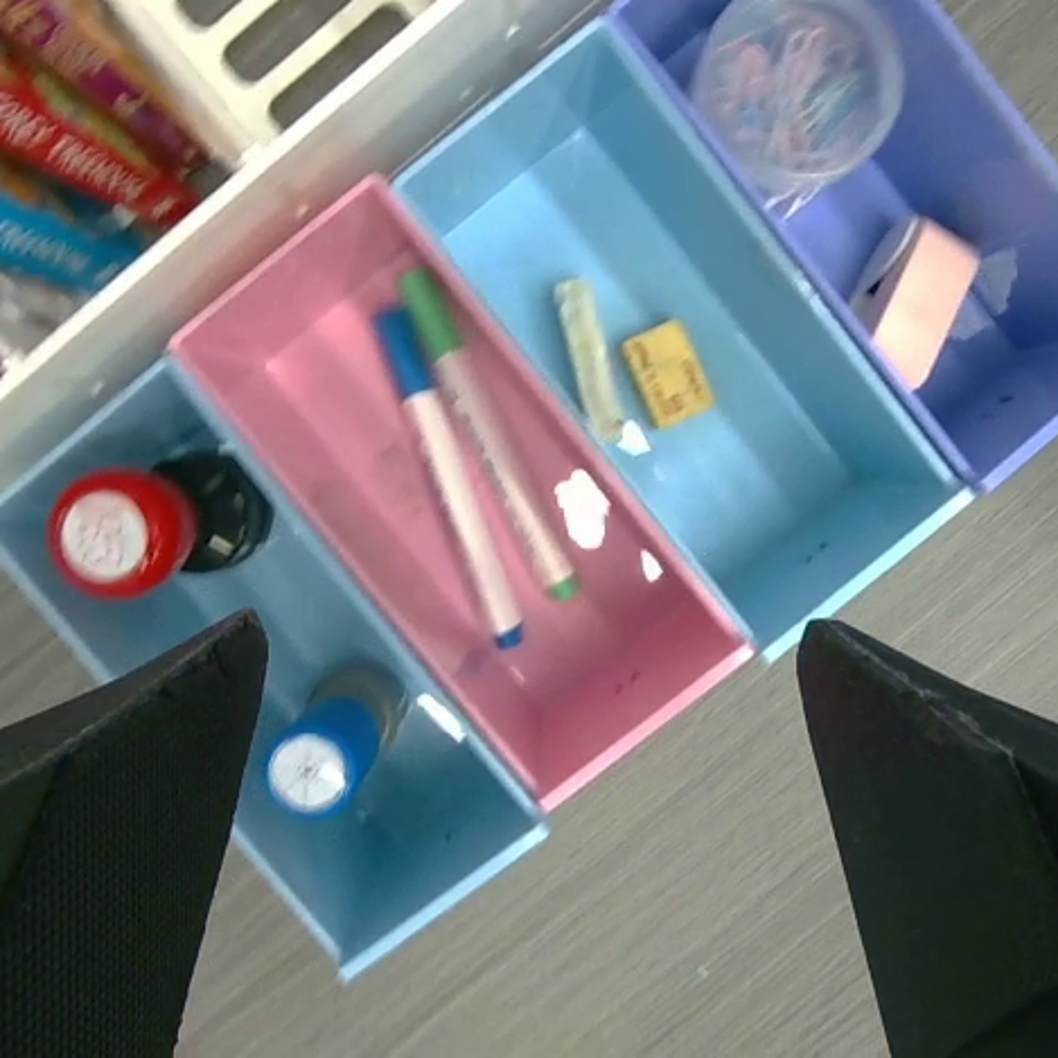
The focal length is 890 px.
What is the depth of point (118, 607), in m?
0.272
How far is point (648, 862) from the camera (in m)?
0.327
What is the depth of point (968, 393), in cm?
31.1
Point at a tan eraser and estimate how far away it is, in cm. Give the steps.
Position in the image: (907, 314)
Edges: (881, 279), (951, 324)
Apparent span = √((951 − 881)² + (324 − 279)²) = 83 px
Physical span ≈ 2.6 cm
Depth = focal length × physical span ÷ apparent span = 890 × 2.6 ÷ 83 = 27.9 cm
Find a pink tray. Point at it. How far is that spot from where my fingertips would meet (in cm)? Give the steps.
Where the fingertips would meet: at (541, 630), depth ≈ 14.9 cm
Pink tray: at (280, 353), depth ≈ 30.6 cm
Ahead = object depth − fingertip depth = 30.6 − 14.9 = 15.7 cm
Right of the fingertips ≈ -9.4 cm
Down from the fingertips ≈ -7.7 cm
Straight-line distance = √(ahead² + right² + down²) = √(15.7² + (-9.4)² + (-7.7)²) = 19.9 cm
